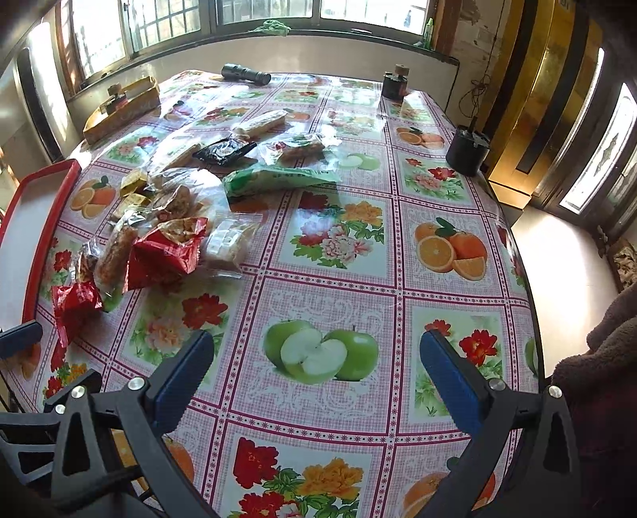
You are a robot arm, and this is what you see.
Input: What's the camera depth reading for point (214, 169) in cm? Just the number.
Output: 28.3
Input: what depth is point (387, 240) at
(in cm) Just the number.
Output: 23.3
Input: Guess how far point (350, 143) is from the lens. (in cm) Just the number.
Output: 32.9
Input: Does point (267, 94) lie farther from the camera than point (136, 364)? Yes or no?
Output: yes
Input: Tell me how far into the scene point (147, 277) sits, measured from the camera. (in cm) Just the number.
Output: 17.6
